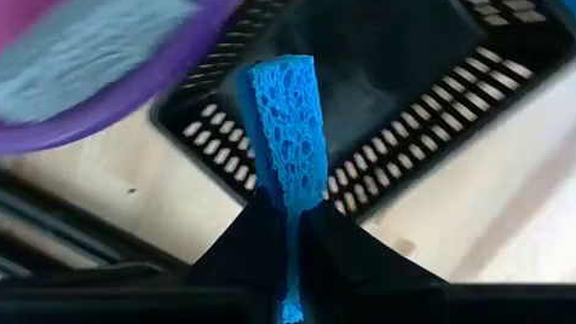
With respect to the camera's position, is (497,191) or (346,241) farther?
(497,191)

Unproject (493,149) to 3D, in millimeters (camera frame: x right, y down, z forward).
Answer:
(117, -8, 235)

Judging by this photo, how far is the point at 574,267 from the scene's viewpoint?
261 millimetres

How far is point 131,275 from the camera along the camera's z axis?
0.25m

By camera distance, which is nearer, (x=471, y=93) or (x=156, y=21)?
(x=156, y=21)

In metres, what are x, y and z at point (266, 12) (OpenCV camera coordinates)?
(-0.010, -0.073, 0.188)

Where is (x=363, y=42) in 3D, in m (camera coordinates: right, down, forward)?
(0.040, -0.064, 0.213)

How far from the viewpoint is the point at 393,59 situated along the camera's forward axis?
21.5 cm

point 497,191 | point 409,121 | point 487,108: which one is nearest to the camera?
point 487,108

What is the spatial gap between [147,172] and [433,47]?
187mm

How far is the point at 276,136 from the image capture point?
3.47 inches

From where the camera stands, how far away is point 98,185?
26.0 centimetres

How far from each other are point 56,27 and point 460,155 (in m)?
0.22

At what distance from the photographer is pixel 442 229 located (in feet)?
0.84

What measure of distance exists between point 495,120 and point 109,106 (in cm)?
15.8

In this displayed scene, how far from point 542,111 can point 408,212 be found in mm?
92

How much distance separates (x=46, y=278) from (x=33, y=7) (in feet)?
0.57

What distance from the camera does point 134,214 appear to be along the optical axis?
26.6 centimetres

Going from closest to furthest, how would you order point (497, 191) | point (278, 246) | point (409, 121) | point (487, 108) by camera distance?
point (278, 246)
point (487, 108)
point (409, 121)
point (497, 191)

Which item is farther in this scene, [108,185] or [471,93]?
[108,185]

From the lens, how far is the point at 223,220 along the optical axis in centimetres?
26.3

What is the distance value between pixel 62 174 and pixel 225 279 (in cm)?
24.6

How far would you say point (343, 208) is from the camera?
0.690 feet
